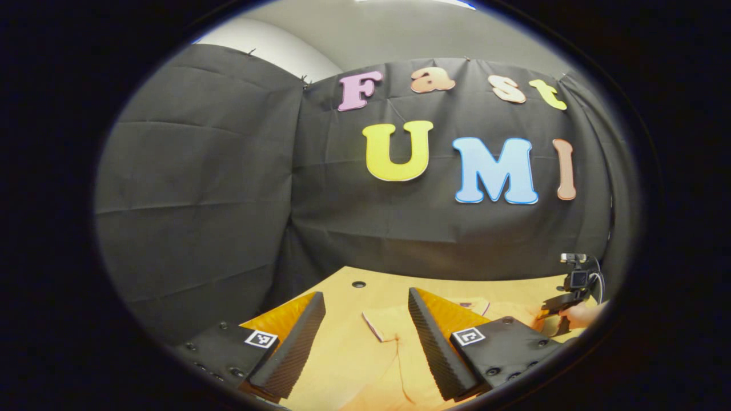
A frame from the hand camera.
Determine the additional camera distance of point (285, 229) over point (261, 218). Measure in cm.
16.6
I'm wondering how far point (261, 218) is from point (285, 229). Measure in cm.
20.7
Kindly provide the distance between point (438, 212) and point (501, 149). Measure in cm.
49.7
